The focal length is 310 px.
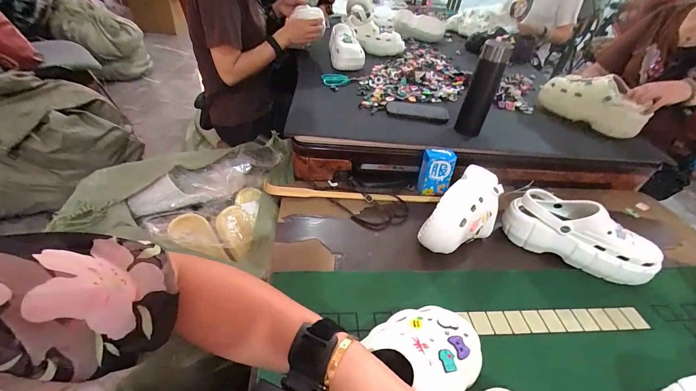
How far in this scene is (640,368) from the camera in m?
0.449

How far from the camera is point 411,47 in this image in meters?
1.316

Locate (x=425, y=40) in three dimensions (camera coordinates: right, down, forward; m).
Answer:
(0.357, -0.717, 1.419)

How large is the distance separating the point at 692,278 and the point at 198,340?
85.3cm

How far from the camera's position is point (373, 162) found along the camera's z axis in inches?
29.32

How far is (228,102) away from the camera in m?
0.997

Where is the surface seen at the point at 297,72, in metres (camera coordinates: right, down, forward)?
(-0.166, -0.404, 1.006)

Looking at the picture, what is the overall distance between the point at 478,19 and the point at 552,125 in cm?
95.3

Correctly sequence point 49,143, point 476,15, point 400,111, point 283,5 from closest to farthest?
point 400,111 → point 283,5 → point 49,143 → point 476,15

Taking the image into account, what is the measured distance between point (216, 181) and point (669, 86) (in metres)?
1.108

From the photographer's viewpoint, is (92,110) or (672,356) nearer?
(672,356)

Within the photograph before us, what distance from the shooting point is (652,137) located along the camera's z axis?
0.975 m

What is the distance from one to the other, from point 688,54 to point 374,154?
3.448ft

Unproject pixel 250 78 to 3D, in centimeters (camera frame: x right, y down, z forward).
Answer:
(-27.6, -33.2, 87.1)

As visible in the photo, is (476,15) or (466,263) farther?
(476,15)

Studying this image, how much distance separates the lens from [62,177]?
1.368m

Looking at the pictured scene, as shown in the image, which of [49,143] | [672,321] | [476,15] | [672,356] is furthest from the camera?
[476,15]

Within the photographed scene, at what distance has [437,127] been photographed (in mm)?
798

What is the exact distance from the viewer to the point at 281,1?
1.061 m

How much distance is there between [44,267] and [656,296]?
2.812 feet

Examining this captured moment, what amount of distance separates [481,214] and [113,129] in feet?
5.583

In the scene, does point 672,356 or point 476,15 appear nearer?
point 672,356

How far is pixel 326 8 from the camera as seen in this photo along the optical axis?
1601 mm
